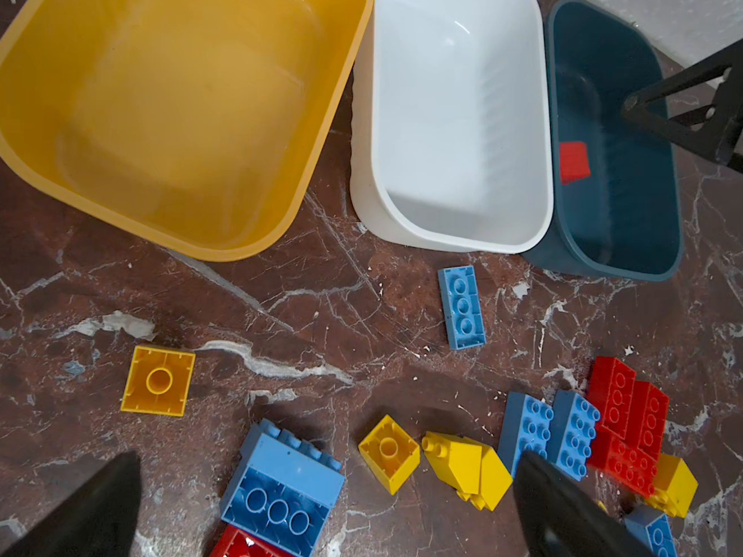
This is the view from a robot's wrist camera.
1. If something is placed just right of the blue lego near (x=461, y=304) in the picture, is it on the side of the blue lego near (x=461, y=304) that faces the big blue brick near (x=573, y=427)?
Yes
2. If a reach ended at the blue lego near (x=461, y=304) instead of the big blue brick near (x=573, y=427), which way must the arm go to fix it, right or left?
Right
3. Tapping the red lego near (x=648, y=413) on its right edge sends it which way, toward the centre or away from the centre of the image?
Toward the centre
